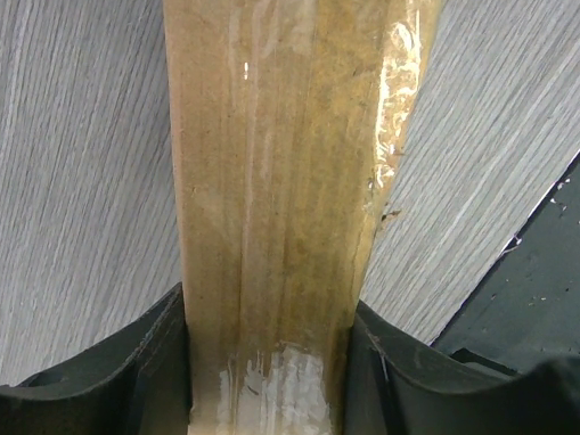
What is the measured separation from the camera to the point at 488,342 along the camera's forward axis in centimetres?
22.8

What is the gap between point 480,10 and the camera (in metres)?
0.171

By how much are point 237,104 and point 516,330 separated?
0.201 meters

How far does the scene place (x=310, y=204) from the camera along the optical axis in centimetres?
9.7

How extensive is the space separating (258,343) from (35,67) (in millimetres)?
145

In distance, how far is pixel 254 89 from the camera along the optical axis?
0.088m

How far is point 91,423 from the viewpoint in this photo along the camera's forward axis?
58 mm

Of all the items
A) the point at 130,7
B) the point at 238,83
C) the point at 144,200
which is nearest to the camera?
the point at 238,83

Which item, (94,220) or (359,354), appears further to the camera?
(94,220)

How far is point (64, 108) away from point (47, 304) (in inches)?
3.91

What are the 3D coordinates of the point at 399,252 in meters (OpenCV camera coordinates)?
(0.050, 0.016, 0.209)

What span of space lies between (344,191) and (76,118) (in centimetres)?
13.7

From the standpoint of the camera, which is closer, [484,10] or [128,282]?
[484,10]

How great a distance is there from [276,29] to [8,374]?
24.4 cm

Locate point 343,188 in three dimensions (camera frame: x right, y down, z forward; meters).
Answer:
(0.011, -0.006, 0.096)

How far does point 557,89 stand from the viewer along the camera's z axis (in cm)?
18.2

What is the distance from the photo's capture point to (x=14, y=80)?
0.176 m

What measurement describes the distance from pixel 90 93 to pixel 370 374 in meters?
0.156

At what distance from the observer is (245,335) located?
108 millimetres

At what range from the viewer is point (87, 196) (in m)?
0.195

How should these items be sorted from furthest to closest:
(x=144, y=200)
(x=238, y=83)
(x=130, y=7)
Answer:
(x=144, y=200) > (x=130, y=7) > (x=238, y=83)

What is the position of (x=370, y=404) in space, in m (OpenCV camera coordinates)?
(0.015, 0.036, 0.084)

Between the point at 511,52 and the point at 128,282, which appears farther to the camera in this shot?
the point at 128,282
